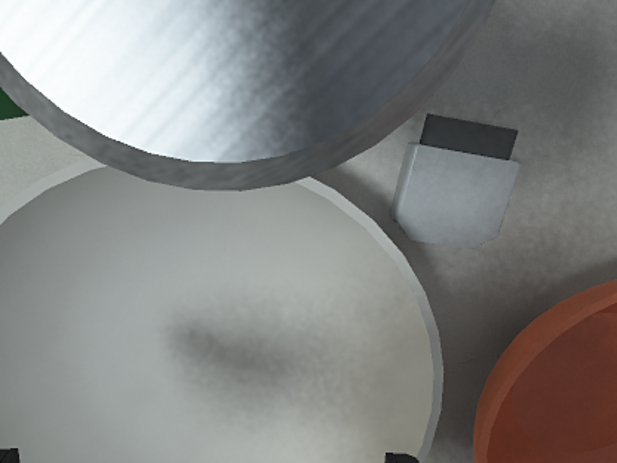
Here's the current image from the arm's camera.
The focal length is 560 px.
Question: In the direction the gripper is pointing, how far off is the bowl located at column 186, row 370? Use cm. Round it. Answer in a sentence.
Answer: The fingertips would come level with the bowl located at column 186, row 370 after a forward move of 9 cm.

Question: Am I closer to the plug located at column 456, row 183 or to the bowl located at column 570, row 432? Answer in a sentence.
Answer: The jaws are nearer to one of the plug located at column 456, row 183 and the bowl located at column 570, row 432, namely the plug.

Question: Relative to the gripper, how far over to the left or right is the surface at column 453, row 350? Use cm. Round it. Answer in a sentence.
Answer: The horizontal offset in the image from the tool tip to the surface at column 453, row 350 is 8 cm to the right.

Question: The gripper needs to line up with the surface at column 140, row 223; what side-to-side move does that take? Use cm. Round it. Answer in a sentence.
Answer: Laterally, the surface at column 140, row 223 lies away from the gripper tips by 3 cm to the left.

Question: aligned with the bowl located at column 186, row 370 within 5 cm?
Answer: yep

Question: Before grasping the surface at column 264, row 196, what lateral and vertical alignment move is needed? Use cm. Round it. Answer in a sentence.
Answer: Along its own axes, the gripper should go toward the surface at column 264, row 196 by 1 cm to the right and 4 cm up.

